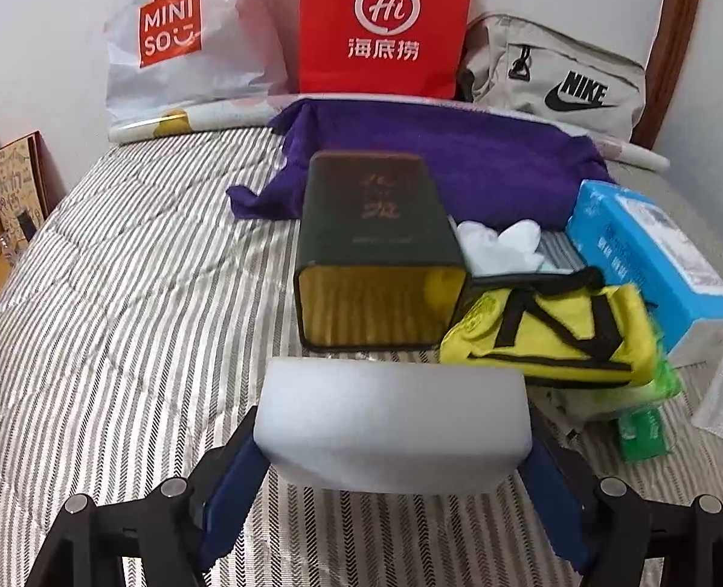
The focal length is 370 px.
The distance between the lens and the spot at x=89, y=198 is 0.315 m.
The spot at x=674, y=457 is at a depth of 0.149 m.
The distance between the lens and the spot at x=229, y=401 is 0.174 m.
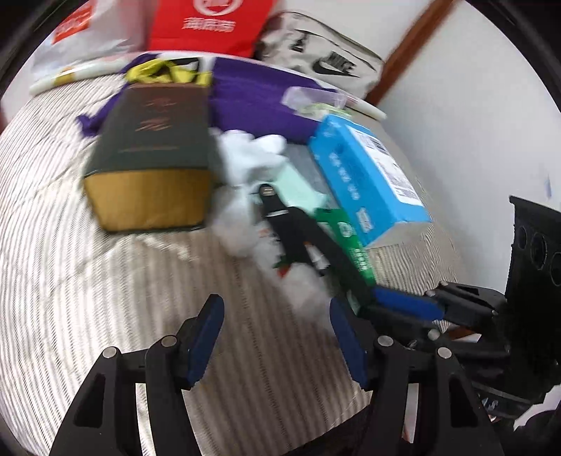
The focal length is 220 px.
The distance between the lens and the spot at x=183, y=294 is 0.127 m.
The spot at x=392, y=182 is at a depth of 0.186 m.
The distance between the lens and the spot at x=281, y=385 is 0.124 m.
